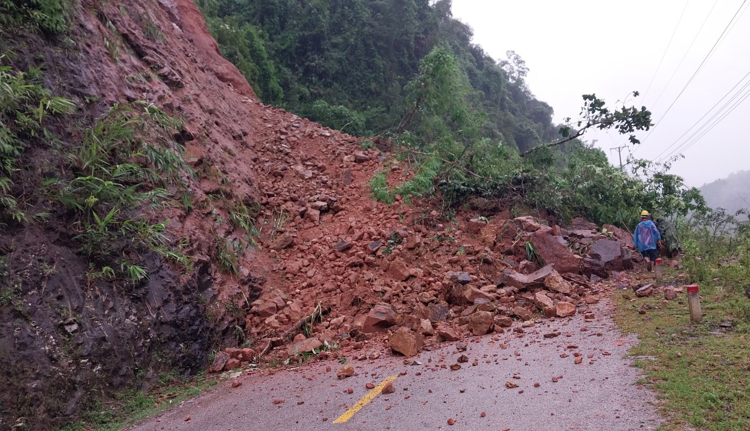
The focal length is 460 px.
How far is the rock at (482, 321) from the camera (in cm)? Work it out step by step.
Edge pixels: (468, 323), (493, 323)
True size ≈ 31.2 cm
Size in the image = 493 - 468 = 25 px
Depth = focal length × true size / size in the image = 460 × 31.2 / 25 = 574.1 cm
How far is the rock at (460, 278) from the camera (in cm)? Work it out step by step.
Edge pixels: (446, 276), (471, 278)
True size ≈ 36.7 cm
Size in the image = √((471 - 446)² + (278 - 276)²) = 25 px
Depth = focal length × true size / size in the image = 460 × 36.7 / 25 = 675.3 cm
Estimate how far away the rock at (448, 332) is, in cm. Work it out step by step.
Edge pixels: (436, 333), (459, 333)
True size ≈ 26.9 cm
Size in the image = 459 - 436 = 23 px
Depth = focal length × true size / size in the image = 460 × 26.9 / 23 = 538.0 cm
